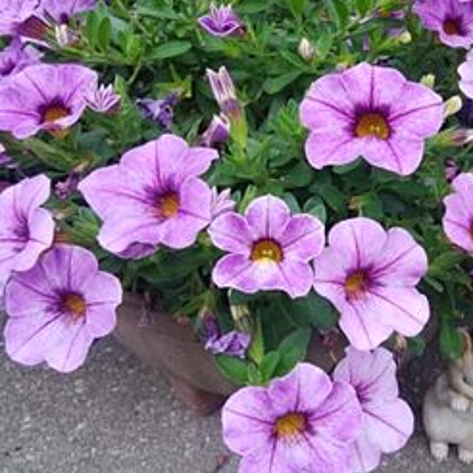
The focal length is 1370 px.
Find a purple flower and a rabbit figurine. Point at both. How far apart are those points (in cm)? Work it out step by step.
Purple flower: pixel (370, 120), depth ≈ 49.5 cm
Rabbit figurine: pixel (460, 398), depth ≈ 57.4 cm
Offset in the image plane ≈ 11.9 cm
Depth offset = 57.4 − 49.5 = 7.9 cm
Distance = √(offset in the image plane² + depth offset²) = √(11.9² + 7.9²) = 14.3 cm
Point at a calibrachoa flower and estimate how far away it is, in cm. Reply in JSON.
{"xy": [293, 433], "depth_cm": 47.4}
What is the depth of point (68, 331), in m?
0.491
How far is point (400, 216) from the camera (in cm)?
53.1
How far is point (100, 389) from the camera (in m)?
0.633
